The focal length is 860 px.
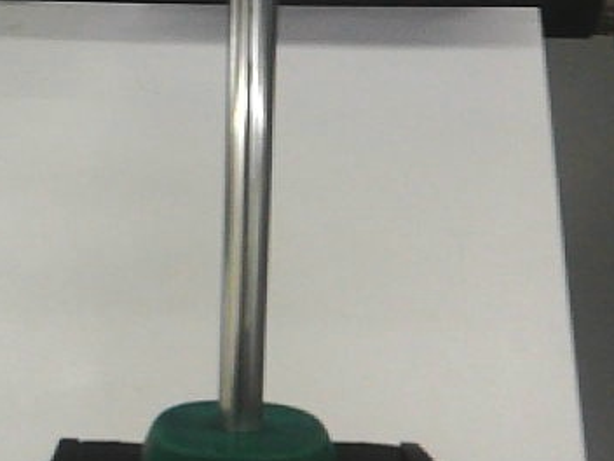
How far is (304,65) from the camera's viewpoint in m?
0.809

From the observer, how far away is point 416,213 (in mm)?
680

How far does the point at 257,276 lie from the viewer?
0.359 feet

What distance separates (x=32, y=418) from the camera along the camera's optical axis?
0.558m

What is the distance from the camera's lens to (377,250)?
2.149ft

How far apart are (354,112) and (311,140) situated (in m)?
0.051

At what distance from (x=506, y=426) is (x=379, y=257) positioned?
0.525 ft

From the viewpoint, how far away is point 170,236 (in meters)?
0.668

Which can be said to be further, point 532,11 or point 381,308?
point 532,11

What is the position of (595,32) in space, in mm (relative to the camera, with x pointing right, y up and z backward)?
(270, 185, -854)

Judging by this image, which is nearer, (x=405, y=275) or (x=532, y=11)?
(x=405, y=275)

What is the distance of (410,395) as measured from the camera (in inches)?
22.31

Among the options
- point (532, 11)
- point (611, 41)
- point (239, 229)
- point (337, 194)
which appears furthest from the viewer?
point (611, 41)

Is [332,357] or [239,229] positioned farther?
[332,357]

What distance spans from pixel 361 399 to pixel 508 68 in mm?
372

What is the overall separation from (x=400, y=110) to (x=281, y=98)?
4.07 inches

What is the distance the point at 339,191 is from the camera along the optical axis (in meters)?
0.699

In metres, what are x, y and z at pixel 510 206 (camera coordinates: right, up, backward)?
(0.156, 0.018, -0.684)

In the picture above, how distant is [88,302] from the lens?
2.049ft

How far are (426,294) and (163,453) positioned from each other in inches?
21.07

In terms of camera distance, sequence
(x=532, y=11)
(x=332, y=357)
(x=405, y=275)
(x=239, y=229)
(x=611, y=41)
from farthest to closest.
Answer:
1. (x=611, y=41)
2. (x=532, y=11)
3. (x=405, y=275)
4. (x=332, y=357)
5. (x=239, y=229)

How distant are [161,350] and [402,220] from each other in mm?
212

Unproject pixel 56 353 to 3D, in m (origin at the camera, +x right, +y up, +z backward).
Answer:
(-0.175, -0.086, -0.593)
